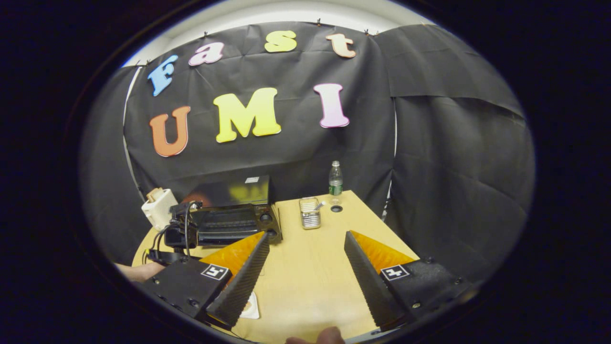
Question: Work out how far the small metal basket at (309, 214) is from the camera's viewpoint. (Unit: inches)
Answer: The depth is 21.2 inches.

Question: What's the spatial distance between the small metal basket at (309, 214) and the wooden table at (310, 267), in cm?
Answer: I get 22.2 centimeters.

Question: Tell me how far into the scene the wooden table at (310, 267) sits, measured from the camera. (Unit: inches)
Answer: Close to 14.5 inches.

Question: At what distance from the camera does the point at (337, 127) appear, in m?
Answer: Roughly 0.797 meters from the viewpoint.

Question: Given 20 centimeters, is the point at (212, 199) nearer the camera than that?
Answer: No

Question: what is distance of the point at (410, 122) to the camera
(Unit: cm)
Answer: It's 72.8 centimeters away.

